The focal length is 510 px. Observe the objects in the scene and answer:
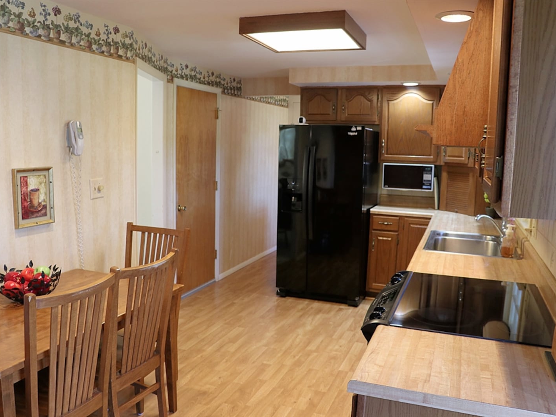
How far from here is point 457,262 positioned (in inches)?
115

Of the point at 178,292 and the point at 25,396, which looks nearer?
the point at 25,396

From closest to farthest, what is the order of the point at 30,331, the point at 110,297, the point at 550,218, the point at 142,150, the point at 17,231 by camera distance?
the point at 550,218 < the point at 30,331 < the point at 110,297 < the point at 17,231 < the point at 142,150

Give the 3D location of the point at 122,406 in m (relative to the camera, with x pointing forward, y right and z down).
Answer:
(2.43, -0.75, 0.95)

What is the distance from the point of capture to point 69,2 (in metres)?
2.75

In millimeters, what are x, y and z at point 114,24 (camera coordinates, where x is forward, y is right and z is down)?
(3225, -1044, -1177)

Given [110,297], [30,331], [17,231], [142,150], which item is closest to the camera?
[30,331]

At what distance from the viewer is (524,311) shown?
2039 millimetres

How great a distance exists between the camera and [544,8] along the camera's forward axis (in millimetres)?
1125

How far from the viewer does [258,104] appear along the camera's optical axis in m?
6.31

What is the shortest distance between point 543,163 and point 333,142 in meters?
3.58

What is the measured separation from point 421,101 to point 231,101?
2.00 meters

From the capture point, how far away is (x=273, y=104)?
6841 mm

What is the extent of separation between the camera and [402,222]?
4.87 metres

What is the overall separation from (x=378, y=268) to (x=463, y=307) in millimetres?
2894

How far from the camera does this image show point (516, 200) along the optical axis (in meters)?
1.20

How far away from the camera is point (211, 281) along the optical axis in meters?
5.44

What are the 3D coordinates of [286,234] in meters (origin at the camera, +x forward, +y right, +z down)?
(5.03, 0.08, 0.26)

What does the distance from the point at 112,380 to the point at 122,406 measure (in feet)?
0.74

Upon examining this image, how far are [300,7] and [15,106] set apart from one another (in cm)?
158

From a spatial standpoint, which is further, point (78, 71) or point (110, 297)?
point (78, 71)

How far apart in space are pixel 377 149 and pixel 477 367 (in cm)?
382

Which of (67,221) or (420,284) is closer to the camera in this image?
(420,284)
